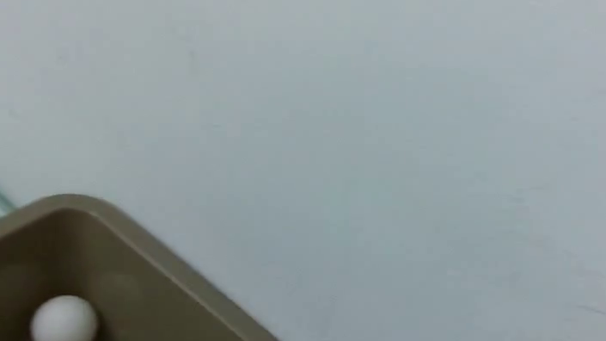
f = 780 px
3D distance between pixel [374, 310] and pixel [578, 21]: 20 cm
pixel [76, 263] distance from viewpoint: 53 cm
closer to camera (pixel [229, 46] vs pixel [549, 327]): pixel [549, 327]
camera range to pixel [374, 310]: 41 cm
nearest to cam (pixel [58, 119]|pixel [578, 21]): pixel [578, 21]
